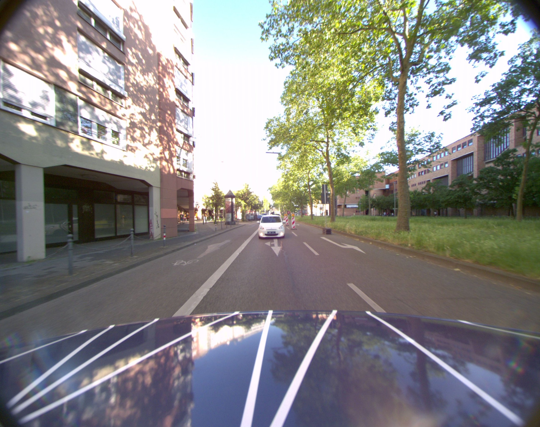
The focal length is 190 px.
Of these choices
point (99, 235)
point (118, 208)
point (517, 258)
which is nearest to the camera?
point (517, 258)

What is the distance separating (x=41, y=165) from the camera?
640 cm

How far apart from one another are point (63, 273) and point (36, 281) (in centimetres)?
59

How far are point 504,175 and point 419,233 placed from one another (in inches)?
983

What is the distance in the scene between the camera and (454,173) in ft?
175

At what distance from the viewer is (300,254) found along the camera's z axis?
799cm

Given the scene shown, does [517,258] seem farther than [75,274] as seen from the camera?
No

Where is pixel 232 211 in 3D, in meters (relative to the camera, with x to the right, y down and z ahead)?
(-5.69, -0.58, 28.07)

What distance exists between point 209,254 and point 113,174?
5839 millimetres

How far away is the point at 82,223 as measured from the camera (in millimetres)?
9864

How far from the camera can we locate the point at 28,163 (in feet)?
20.0

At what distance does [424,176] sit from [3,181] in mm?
88222

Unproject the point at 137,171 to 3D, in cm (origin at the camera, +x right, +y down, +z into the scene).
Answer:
(-703, -232, 999)

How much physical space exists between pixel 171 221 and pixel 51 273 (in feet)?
22.3

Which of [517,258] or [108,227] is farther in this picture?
[108,227]

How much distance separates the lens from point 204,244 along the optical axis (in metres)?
11.5

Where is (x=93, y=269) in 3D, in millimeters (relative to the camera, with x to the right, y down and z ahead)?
(-5510, 1661, 5866)

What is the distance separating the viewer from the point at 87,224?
33.2 feet

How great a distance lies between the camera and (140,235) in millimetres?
13168

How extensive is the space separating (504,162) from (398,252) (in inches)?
1285

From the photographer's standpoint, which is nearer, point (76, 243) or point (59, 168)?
point (59, 168)

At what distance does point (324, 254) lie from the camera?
8.01 metres

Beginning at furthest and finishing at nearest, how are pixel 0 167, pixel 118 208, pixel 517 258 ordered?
pixel 118 208
pixel 0 167
pixel 517 258
